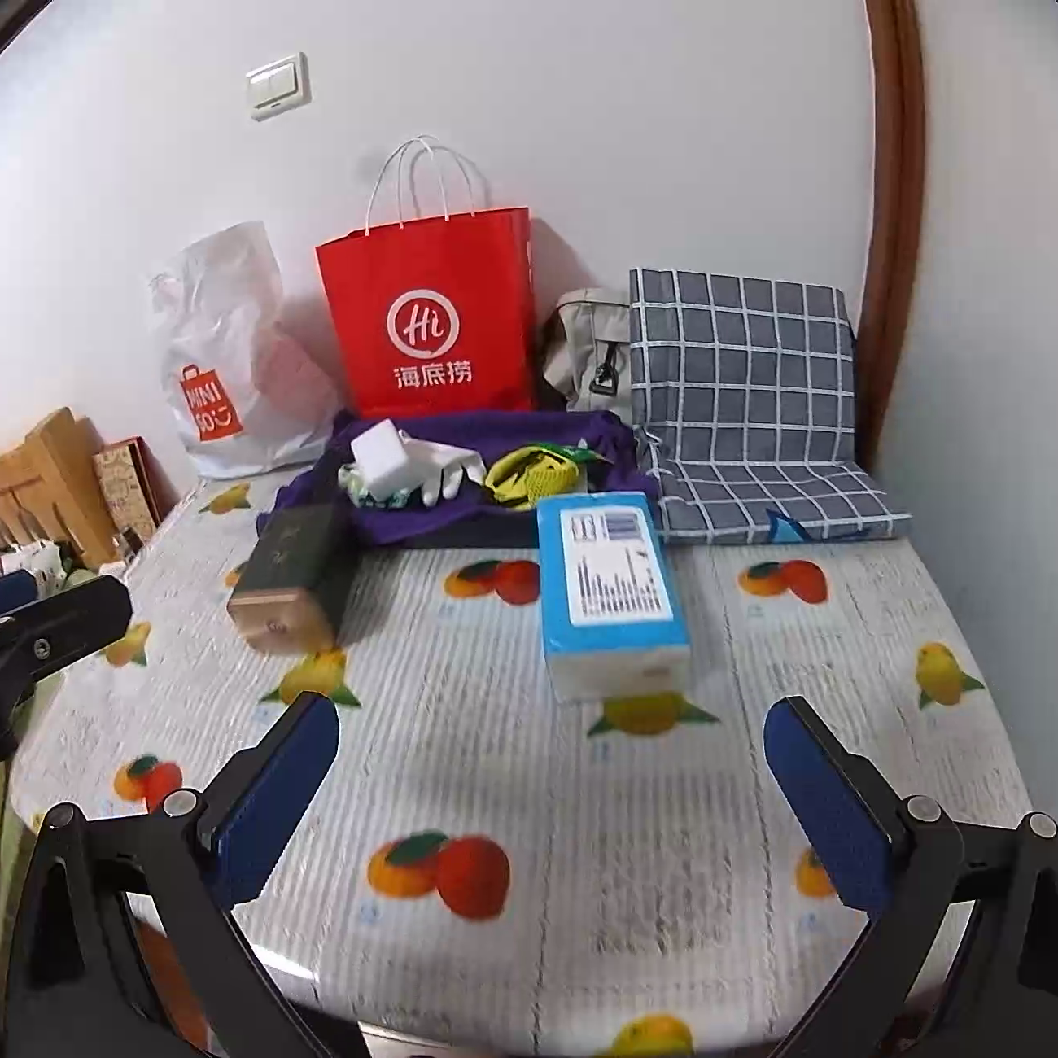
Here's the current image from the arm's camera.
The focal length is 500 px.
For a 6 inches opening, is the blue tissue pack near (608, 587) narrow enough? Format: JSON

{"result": true}

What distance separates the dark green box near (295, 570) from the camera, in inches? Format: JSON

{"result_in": 13.7}

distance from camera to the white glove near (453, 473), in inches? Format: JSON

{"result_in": 20.4}

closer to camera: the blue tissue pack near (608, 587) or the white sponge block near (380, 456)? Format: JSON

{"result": "blue tissue pack"}

